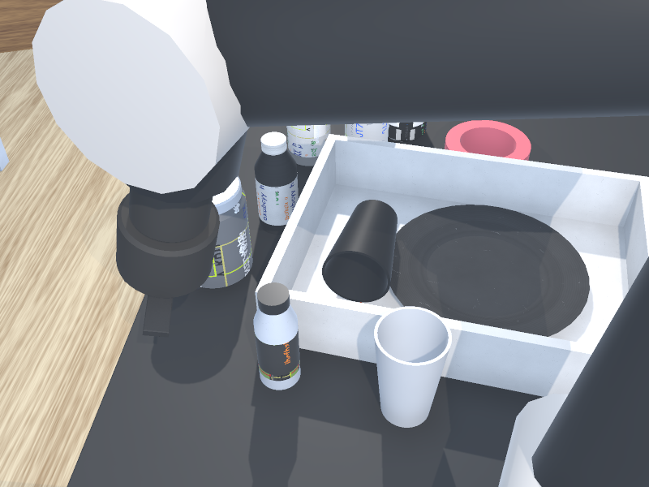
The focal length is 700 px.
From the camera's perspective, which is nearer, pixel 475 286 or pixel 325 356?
pixel 325 356

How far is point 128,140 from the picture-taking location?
1.072 feet

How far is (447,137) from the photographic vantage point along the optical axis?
3.168 feet

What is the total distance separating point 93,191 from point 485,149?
164.6 centimetres

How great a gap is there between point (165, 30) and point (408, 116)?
104mm

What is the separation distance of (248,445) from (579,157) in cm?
64.1

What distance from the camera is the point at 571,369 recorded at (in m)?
0.667

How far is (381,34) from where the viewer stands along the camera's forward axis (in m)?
0.264

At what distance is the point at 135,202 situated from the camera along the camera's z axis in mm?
407

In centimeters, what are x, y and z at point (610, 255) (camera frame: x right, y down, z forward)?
(34.7, 1.4, 85.1)

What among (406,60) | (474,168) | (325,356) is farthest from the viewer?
(474,168)

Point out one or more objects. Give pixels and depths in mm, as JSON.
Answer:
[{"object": "bottle", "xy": [275, 183], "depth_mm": 838}, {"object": "cup", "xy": [367, 240], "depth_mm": 759}]

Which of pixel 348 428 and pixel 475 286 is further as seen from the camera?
pixel 475 286

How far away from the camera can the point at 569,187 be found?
2.862ft

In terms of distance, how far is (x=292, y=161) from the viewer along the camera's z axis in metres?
0.844

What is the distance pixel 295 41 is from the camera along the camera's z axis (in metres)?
0.280

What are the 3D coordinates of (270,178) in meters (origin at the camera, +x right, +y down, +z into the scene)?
(-0.064, -0.077, 0.834)

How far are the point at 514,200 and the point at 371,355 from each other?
12.42 inches
